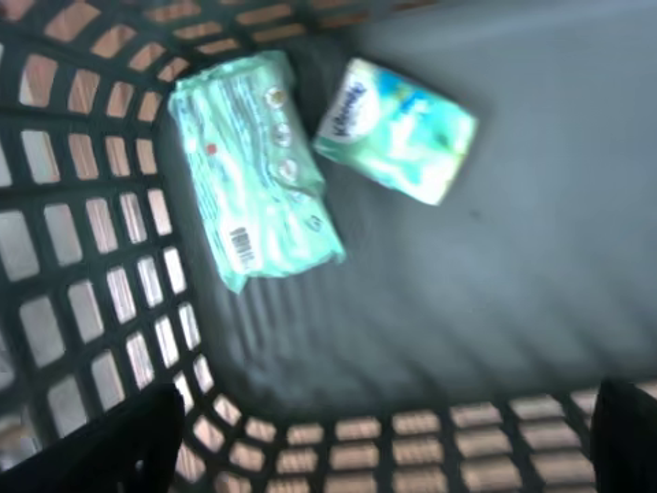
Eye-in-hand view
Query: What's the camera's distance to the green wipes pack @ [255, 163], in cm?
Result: 24.5 centimetres
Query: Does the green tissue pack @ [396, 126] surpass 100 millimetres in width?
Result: no
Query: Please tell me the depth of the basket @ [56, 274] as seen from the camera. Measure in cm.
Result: 18.5 centimetres
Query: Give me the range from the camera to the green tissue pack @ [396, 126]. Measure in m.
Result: 0.232 metres
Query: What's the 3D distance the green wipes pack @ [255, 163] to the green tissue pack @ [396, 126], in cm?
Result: 8.0 centimetres
